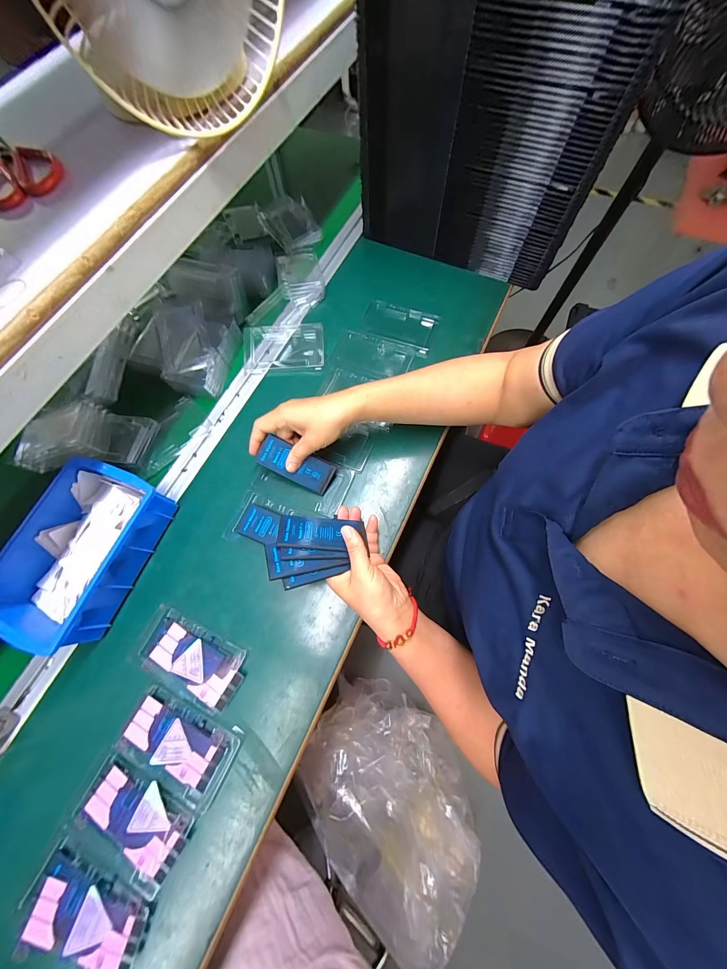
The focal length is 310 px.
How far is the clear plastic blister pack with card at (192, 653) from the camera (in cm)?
36.5
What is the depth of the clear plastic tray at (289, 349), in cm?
49.9
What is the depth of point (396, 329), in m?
0.510
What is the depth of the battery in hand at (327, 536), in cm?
36.2
